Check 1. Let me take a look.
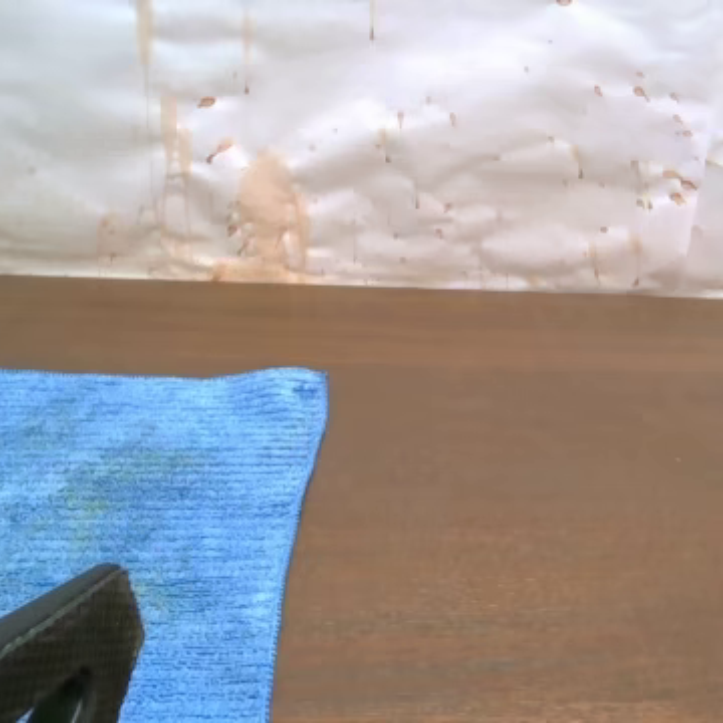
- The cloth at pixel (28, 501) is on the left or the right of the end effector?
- Left
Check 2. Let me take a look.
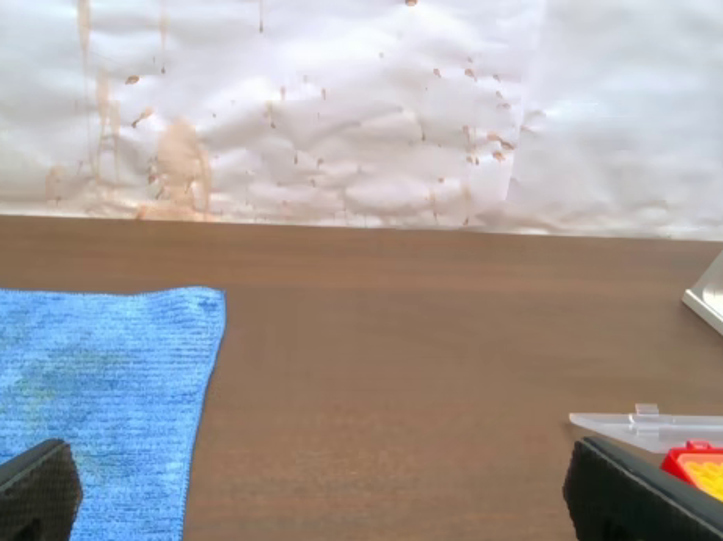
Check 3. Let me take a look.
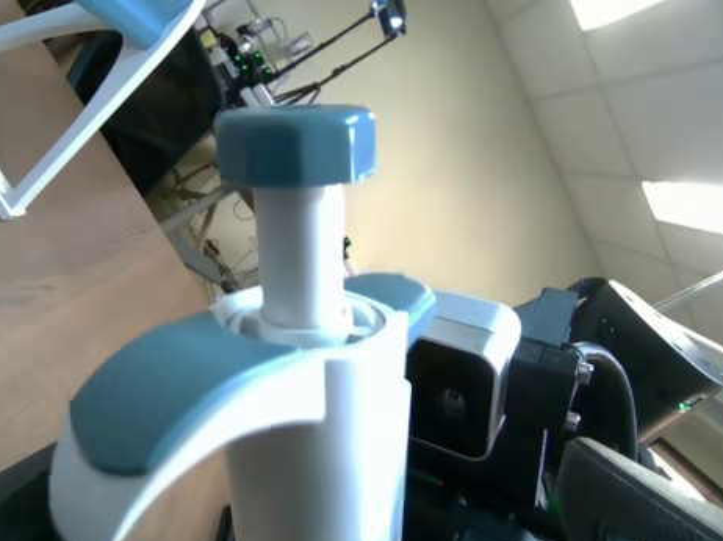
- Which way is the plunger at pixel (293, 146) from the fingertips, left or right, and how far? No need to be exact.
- 2 millimetres left
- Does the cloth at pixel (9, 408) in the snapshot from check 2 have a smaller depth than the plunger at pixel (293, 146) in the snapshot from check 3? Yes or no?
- No
